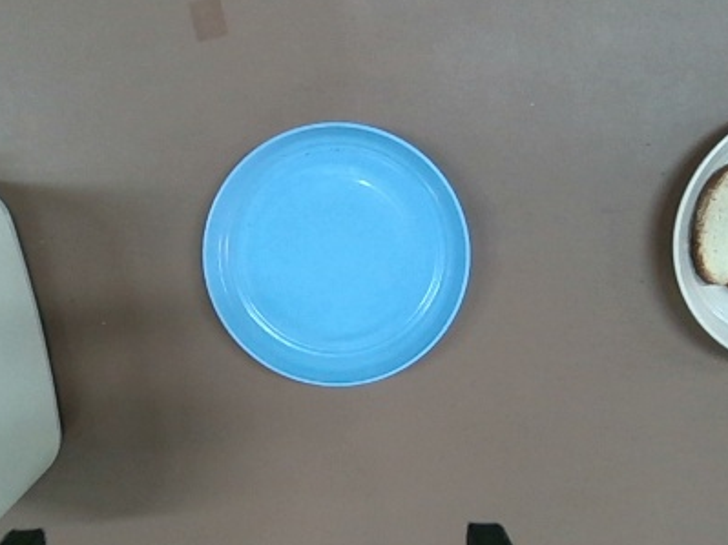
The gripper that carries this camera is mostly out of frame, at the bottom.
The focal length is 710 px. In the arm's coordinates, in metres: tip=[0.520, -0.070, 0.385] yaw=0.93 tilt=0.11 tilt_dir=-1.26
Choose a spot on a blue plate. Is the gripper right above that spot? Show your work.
Blue plate: pixel (334, 234)
Where the gripper would land: (326, 264)
Gap right in the picture ≈ 0.006 m
Gap up in the picture ≈ 0.023 m
Picture right, in the arm's axes = (cos(yaw), sin(yaw)) = (cos(0.93), sin(0.93)) = (0.598, 0.802)
Picture up, in the arm's axes = (-sin(yaw), cos(yaw)) = (-0.802, 0.598)
Move = gap right · picture right + gap up · picture up = 0.006 · (0.598, 0.802) + 0.023 · (-0.802, 0.598) = (-0.015, 0.019) m
Target = tip + move = (0.520, -0.070) + (-0.015, 0.019) = (0.505, -0.051) m
Length of the move = √((-0.015)² + 0.019²) = 0.024 m
Lined up (within 0.02 m)? 0.024 ≥ 0.02, so no
